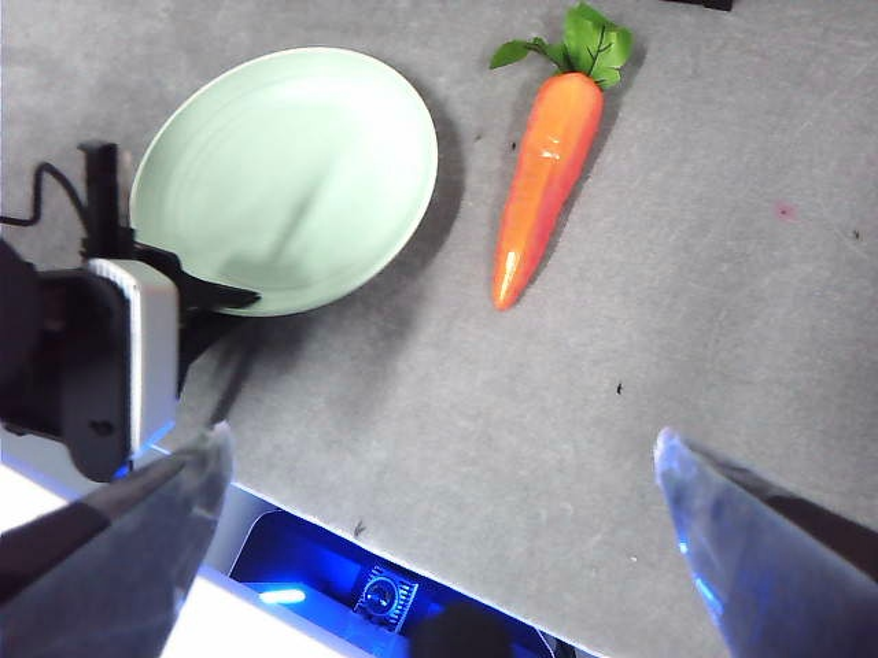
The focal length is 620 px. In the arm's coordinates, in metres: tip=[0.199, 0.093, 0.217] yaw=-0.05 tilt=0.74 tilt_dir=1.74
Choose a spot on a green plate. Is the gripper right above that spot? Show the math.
Green plate: at (288, 181)
Where the gripper would land: (522, 509)
Gap right in the image ≈ -0.149 m
Gap up in the image ≈ 0.212 m
Image right, in the arm's axes = (cos(yaw), sin(yaw)) = (cos(-0.05), sin(-0.05)) = (0.999, -0.050)
Image up, in the arm's axes = (-sin(yaw), cos(yaw)) = (0.050, 0.999)
Move = gap right · image right + gap up · image up = -0.149 · (0.999, -0.050) + 0.212 · (0.050, 0.999) = (-0.138, 0.219) m
Target = tip + move = (0.199, 0.093) + (-0.138, 0.219) = (0.061, 0.312) m
Distance to move = √((-0.138)² + 0.219²) = 0.259 m
Lined up (within 0.02 m)? 0.259 ≥ 0.02, so no
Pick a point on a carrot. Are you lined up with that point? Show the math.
Carrot: at (593, 51)
Where the gripper would land: (522, 509)
Gap right in the image ≈ 0.052 m
Gap up in the image ≈ 0.255 m
Image right, in the arm's axes = (cos(yaw), sin(yaw)) = (cos(-0.05), sin(-0.05)) = (0.999, -0.050)
Image up, in the arm's axes = (-sin(yaw), cos(yaw)) = (0.050, 0.999)
Move = gap right · image right + gap up · image up = 0.052 · (0.999, -0.050) + 0.255 · (0.050, 0.999) = (0.065, 0.252) m
Target = tip + move = (0.199, 0.093) + (0.065, 0.252) = (0.264, 0.345) m
Distance to move = √(0.065² + 0.252²) = 0.260 m
Lined up (within 0.02 m)? 0.260 ≥ 0.02, so no
